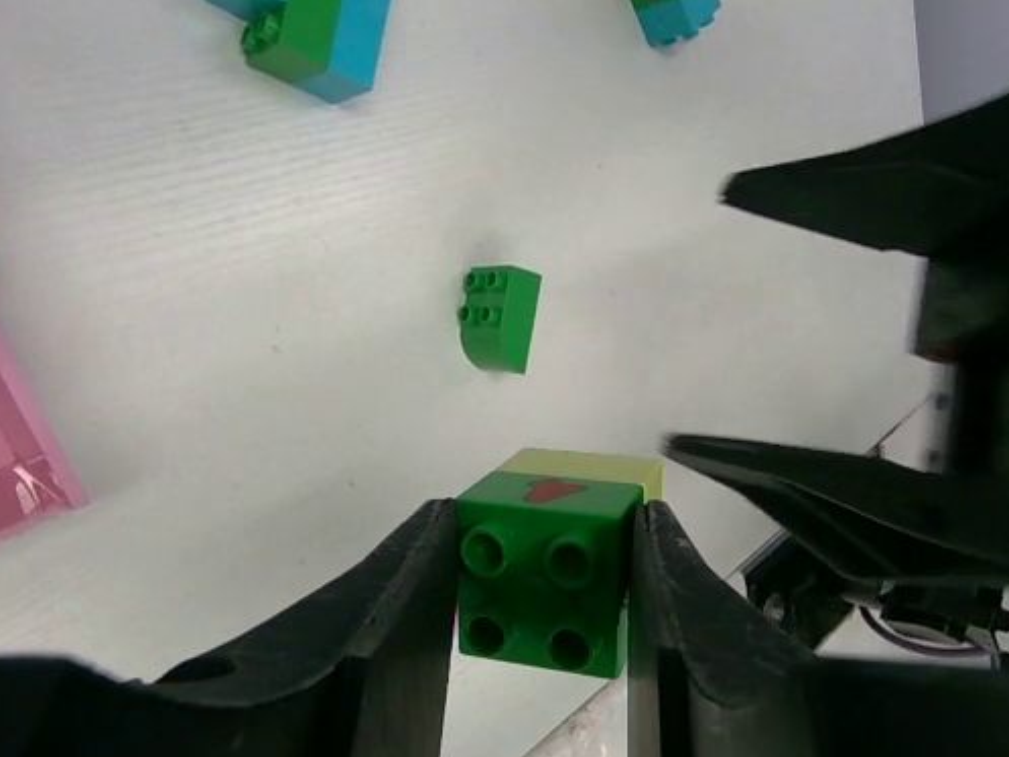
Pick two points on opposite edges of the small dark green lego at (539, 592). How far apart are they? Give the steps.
True size ~ 3.4 cm
Edge pixels: (532, 663), (551, 477)
Size in pixels = sqrt((551 - 532)**2 + (663 - 477)**2) = 187 px
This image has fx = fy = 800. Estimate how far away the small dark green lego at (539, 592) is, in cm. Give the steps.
Distance from the camera = focal length * true size / size in pixels = 800 * 3.4 / 187 = 14.5 cm
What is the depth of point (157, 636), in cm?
30.3
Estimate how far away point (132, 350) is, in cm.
28.6
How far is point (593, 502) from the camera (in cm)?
13.9
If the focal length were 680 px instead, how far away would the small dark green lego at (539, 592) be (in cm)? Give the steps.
Distance from the camera = focal length * true size / size in pixels = 680 * 3.4 / 187 = 12.4 cm
